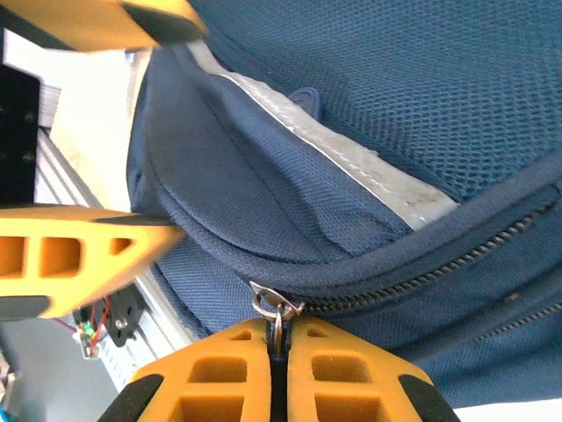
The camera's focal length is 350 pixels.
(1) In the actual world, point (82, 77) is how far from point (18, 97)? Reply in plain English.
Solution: About 41.3 cm, straight-line.
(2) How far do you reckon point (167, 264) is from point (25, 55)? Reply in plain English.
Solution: Somewhere around 57.4 cm.
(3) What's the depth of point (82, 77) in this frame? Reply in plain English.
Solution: It's 47.5 cm away.
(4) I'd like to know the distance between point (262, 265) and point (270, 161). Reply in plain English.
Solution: Approximately 3.3 cm.
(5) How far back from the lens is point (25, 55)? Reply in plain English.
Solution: It's roughly 51.9 cm from the lens.
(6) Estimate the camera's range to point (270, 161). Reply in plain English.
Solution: Roughly 10.4 cm.
